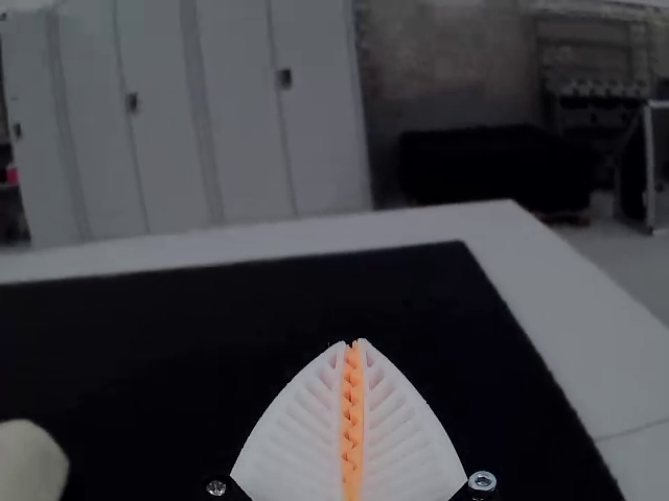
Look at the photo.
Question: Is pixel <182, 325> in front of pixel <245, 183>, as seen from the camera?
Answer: yes

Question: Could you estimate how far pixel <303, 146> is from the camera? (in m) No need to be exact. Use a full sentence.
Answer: The camera's distance to pixel <303, 146> comes out to 3.4 m.

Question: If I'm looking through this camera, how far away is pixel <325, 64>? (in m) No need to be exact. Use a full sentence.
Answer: Pixel <325, 64> lies at roughly 3.3 m from the camera.

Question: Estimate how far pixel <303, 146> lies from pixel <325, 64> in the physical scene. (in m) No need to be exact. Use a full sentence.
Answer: Pixel <325, 64> and pixel <303, 146> are 0.5 m apart.

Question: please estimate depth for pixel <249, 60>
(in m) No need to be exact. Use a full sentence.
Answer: The depth of pixel <249, 60> is 3.2 m.

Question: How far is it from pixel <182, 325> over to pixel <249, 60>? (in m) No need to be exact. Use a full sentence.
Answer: The distance of pixel <182, 325> from pixel <249, 60> is about 2.9 m.

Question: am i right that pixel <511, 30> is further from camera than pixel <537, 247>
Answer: yes

